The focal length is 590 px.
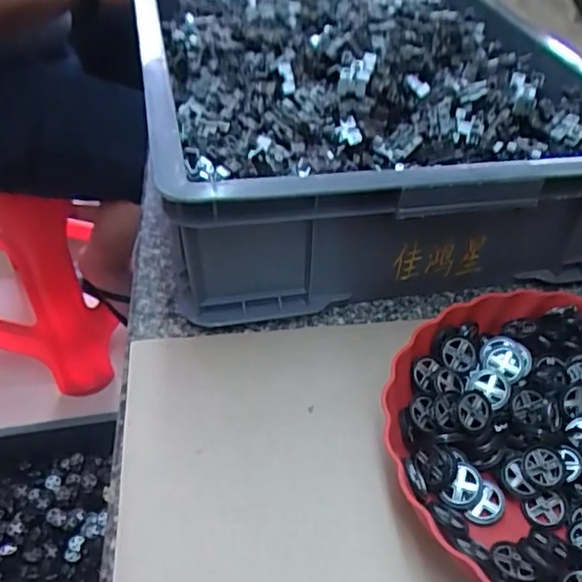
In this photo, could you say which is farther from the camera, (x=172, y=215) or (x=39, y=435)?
(x=39, y=435)

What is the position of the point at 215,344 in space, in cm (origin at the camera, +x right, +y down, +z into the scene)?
(-5.6, 4.1, 45.6)

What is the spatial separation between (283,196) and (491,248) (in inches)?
7.65

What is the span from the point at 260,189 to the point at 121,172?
0.682 meters

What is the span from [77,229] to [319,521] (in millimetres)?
1268

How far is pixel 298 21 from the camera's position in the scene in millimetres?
696

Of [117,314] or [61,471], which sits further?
[117,314]

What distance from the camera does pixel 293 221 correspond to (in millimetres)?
407

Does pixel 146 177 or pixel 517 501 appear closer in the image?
pixel 517 501

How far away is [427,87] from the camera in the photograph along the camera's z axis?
61.9 cm

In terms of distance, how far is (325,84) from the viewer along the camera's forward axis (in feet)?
2.120

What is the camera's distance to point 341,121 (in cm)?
59.3

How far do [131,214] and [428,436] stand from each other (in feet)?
2.632

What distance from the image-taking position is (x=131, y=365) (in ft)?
1.426

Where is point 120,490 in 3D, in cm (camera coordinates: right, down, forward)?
(-10.1, 12.0, 35.8)

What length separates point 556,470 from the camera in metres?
0.347

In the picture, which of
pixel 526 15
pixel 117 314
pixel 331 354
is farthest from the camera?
pixel 117 314

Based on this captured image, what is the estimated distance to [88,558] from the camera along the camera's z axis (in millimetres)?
1009

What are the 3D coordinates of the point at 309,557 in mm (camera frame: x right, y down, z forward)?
(11, 153, 330)

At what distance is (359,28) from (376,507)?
1.654ft

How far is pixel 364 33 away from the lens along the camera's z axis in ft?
2.129

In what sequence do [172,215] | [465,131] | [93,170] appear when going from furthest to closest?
[93,170] > [465,131] > [172,215]

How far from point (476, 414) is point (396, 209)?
148 millimetres
